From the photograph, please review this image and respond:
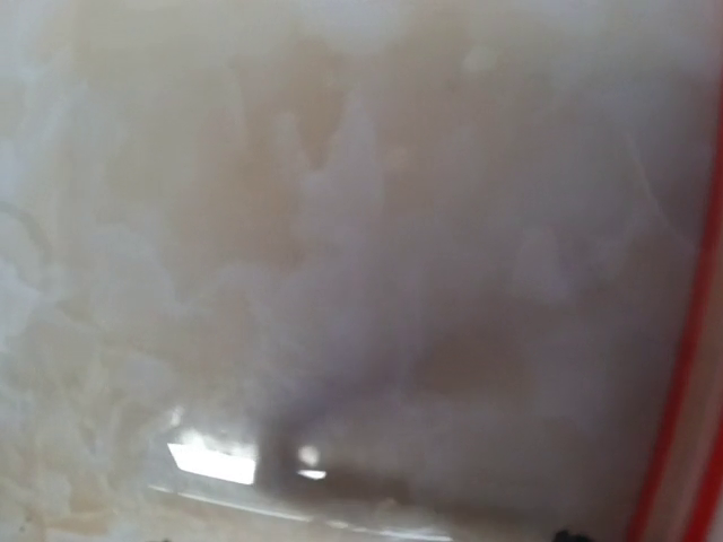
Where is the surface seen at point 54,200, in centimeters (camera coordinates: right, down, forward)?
(-6.3, -1.5, 11.2)

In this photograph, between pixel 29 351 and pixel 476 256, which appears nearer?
pixel 476 256

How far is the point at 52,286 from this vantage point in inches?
4.54

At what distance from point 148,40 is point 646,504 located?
124mm

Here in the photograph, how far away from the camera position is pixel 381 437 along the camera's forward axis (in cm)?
10.2

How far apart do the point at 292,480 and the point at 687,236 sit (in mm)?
83

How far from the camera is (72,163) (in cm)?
10.9

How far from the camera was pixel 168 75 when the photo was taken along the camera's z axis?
0.332 feet

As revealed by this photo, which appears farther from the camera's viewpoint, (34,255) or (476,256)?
(34,255)

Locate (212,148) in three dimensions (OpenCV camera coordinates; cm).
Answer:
(-2.6, -2.2, 10.1)

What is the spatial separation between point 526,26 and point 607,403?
0.063m

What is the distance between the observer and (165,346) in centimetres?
11.0

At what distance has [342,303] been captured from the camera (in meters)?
0.099

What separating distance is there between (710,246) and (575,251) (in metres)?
0.022

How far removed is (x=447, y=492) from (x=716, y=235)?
6.4 cm

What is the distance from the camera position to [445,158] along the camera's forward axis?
0.091 metres

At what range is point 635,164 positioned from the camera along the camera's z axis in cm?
8.4

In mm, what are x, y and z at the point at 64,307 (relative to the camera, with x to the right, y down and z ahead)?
(-62, 8, 115)

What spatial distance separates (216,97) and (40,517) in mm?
113

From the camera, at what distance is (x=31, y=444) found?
125 mm
